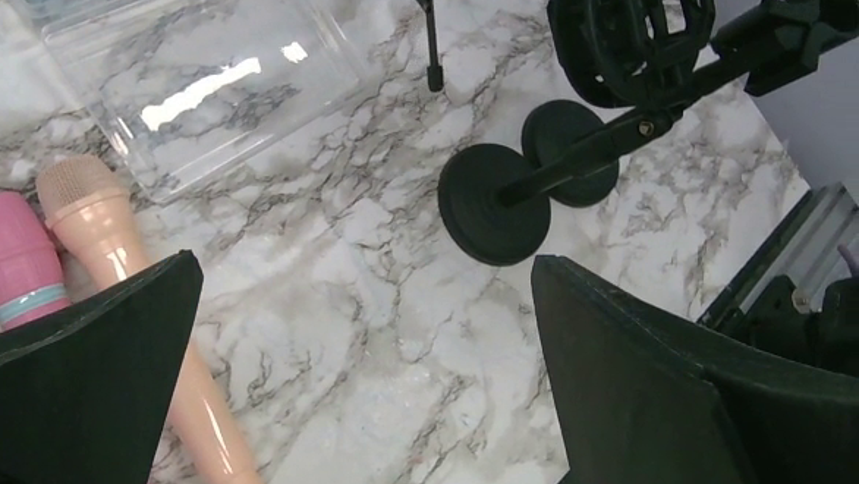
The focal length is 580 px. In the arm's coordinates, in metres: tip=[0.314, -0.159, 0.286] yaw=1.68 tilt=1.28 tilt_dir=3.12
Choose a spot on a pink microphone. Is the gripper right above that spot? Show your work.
Pink microphone: at (3, 244)
Spot straight below the gripper: (220, 366)
Error right in the picture ~ -0.128 m
Error up in the picture ~ 0.055 m
Picture right, in the arm's axes = (cos(yaw), sin(yaw)) = (cos(1.68), sin(1.68)) = (-0.109, 0.994)
Picture up, in the arm's axes = (-sin(yaw), cos(yaw)) = (-0.994, -0.109)
Move = error right * picture right + error up * picture up = -0.128 * (-0.109, 0.994) + 0.055 * (-0.994, -0.109) = (-0.041, -0.133) m
New position = tip + move = (0.314, -0.159) + (-0.041, -0.133) = (0.273, -0.292) m
Length of the move = sqrt((-0.041)**2 + (-0.133)**2) = 0.139 m
Lined up (within 0.02 m)? 0.139 >= 0.02, so no
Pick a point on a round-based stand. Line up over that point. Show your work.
Round-based stand: at (499, 235)
Spot straight below the gripper: (220, 366)
Error right in the picture ~ 0.211 m
Error up in the picture ~ 0.112 m
Picture right, in the arm's axes = (cos(yaw), sin(yaw)) = (cos(1.68), sin(1.68)) = (-0.109, 0.994)
Picture up, in the arm's axes = (-sin(yaw), cos(yaw)) = (-0.994, -0.109)
Move = error right * picture right + error up * picture up = 0.211 * (-0.109, 0.994) + 0.112 * (-0.994, -0.109) = (-0.134, 0.198) m
New position = tip + move = (0.314, -0.159) + (-0.134, 0.198) = (0.180, 0.039) m
Length of the move = sqrt((-0.134)**2 + 0.198**2) = 0.239 m
Lined up before moving (within 0.02 m)? 0.239 >= 0.02, so no
